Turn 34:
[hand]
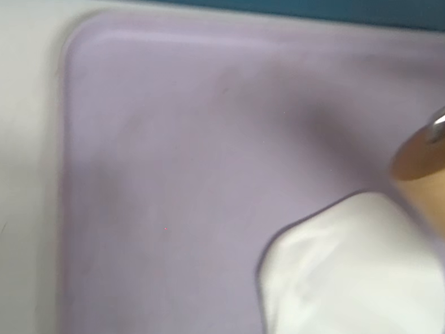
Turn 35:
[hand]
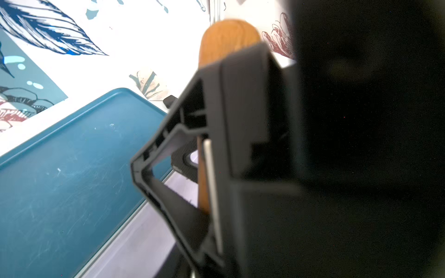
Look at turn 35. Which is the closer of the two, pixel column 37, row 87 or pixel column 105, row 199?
Pixel column 105, row 199 is closest.
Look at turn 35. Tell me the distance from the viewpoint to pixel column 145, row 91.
Roughly 40.3 cm from the viewpoint.
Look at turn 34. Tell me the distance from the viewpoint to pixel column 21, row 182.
It's roughly 17.1 cm from the lens.
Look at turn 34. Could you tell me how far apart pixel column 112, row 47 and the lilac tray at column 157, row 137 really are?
Around 5.4 cm, point to point.
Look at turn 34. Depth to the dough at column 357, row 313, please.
Roughly 21.9 cm from the viewpoint.
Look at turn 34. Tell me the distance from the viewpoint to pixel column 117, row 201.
Close to 18.6 cm.
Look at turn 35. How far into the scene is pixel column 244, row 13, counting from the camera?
Depth: 57.7 cm.
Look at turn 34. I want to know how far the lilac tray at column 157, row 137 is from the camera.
That's 20.1 cm.
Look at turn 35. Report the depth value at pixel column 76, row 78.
Maybe 40.2 cm.
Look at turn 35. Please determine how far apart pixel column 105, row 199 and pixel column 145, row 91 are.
I'd say 25.3 cm.
